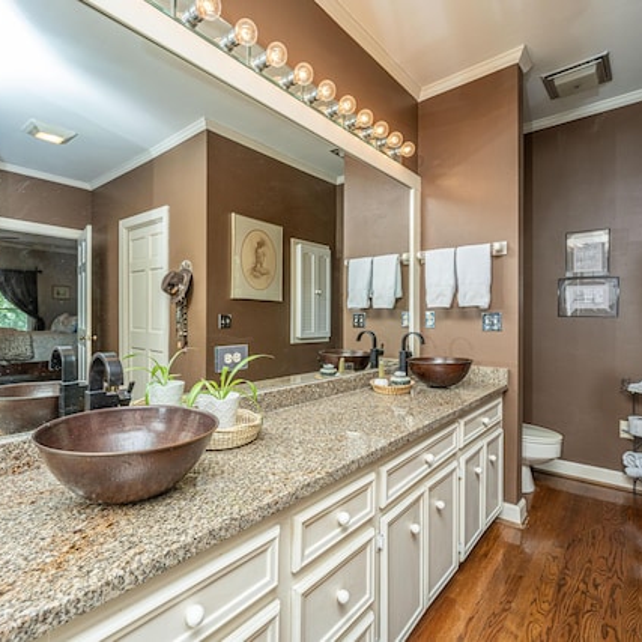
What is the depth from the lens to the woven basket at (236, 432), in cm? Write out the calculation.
Edges: (211, 451), (254, 411)
Actual size parallel to the image plane ≈ 17.0 cm
Apparent size = √((254 − 211)² + (451 − 411)²) = 59 px
Focal length ≈ 400 px
Depth = focal length × actual size ÷ apparent size = 400 × 17.0 ÷ 59 = 115.3 cm
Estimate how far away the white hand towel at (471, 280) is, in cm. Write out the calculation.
Edges: (473, 244), (473, 307)
Actual size parallel to the image plane ≈ 36.6 cm
Apparent size = 307 − 244 = 63 px
Depth = focal length × actual size ÷ apparent size = 400 × 36.6 ÷ 63 = 232.4 cm
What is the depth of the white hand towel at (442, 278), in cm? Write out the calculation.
Edges: (439, 248), (440, 308)
Actual size parallel to the image plane ≈ 36.7 cm
Apparent size = √((440 − 439)² + (308 − 248)²) = 60 px
Depth = focal length × actual size ÷ apparent size = 400 × 36.7 ÷ 60 = 244.7 cm
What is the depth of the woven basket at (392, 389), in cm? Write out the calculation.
Edges: (370, 384), (413, 387)
Actual size parallel to the image plane ≈ 21.7 cm
Apparent size = √((413 − 370)² + (387 − 384)²) = 43 px
Depth = focal length × actual size ÷ apparent size = 400 × 21.7 ÷ 43 = 201.9 cm
